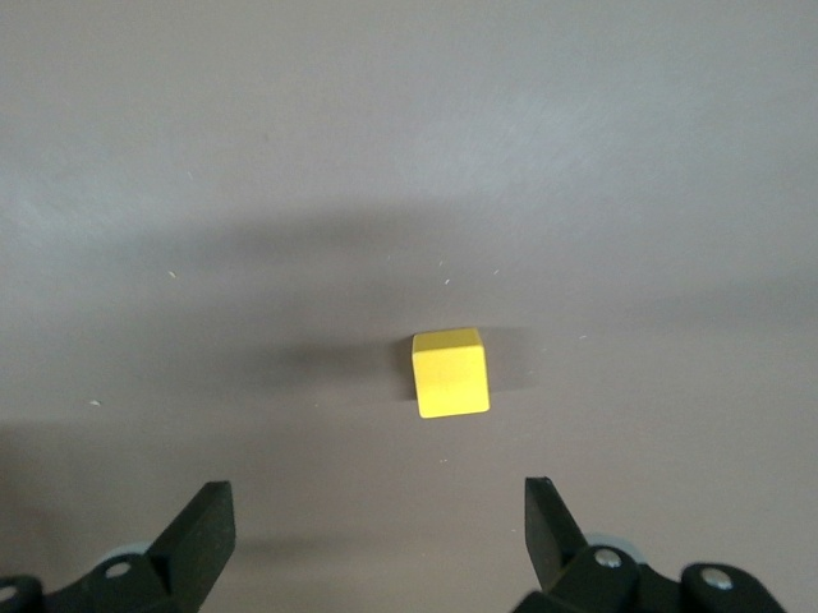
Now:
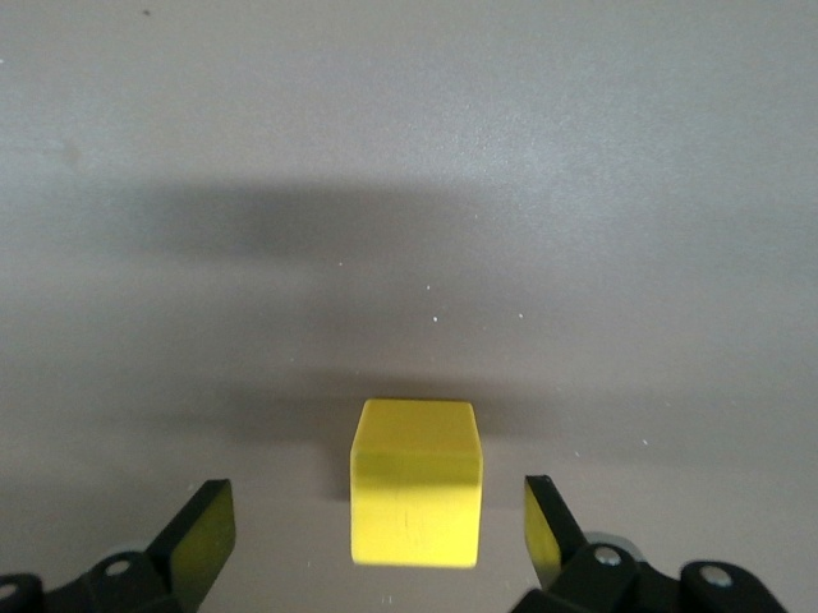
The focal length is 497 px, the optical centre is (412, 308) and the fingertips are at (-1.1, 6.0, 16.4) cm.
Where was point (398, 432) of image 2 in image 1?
[436, 345]
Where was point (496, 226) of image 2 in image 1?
[477, 218]
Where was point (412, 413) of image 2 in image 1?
[442, 337]
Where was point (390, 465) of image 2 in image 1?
[434, 360]
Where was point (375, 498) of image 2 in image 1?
[428, 380]
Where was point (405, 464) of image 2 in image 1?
[442, 358]
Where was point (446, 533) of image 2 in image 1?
[470, 392]
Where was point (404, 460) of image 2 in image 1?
[441, 356]
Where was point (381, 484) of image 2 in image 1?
[431, 373]
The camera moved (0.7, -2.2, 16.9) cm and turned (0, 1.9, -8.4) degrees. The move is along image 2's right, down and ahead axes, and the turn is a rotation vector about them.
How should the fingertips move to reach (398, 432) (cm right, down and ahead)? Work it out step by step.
In image 1: (436, 345)
Lens distortion: small
Corrected for the turn = (436, 345) rotated by (0, -1.9, 8.4) degrees = (414, 347)
Parallax in y = 347 - 432 = -85 px
Pixels from centre = 347 - 308 = 39 px
Depth = (focal length * move down - pixels from centre * move ahead) / parallax = (497 * (-2.2) - 39 * 16.9) / (-85) = (-1093.4 - 659.1) / (-85) = -1752.5 / (-85) = 20.6 cm
Right of the camera = (x - centre x) * depth / focal length = (398 - 412) * 20.6 / 497 = -0.6 cm
Down from the camera = (y - centre y) * depth / focal length = (432 - 308) * 20.6 / 497 = 5.1 cm
Offset = (right, down, depth) - fingertips = (-0.6, 5.1, 20.6) - (-1.1, 6.0, 16.4) = (0.5, -0.9, 4.2) cm
Between the fingers? no
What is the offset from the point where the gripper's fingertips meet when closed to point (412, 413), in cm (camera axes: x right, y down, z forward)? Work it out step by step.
In image 1: (442, 337)
Lens distortion: small
Corrected for the turn = (442, 337) rotated by (0, -1.9, 8.4) degrees = (421, 340)
Parallax in y = 340 - 413 = -73 px
Pixels from centre = 340 - 308 = 32 px
Depth = (focal length * move down - pixels from centre * move ahead) / parallax = (497 * (-2.2) - 32 * 16.9) / (-73) = (-1093.4 - 540.8) / (-73) = -1634.2 / (-73) = 22.4 cm
Right of the camera = (x - centre x) * depth / focal length = (412 - 412) * 22.4 / 497 = 0.0 cm
Down from the camera = (y - centre y) * depth / focal length = (413 - 308) * 22.4 / 497 = 4.7 cm
Offset = (right, down, depth) - fingertips = (0.0, 4.7, 22.4) - (-1.1, 6.0, 16.4) = (1.1, -1.3, 6.0) cm
Between the fingers? no
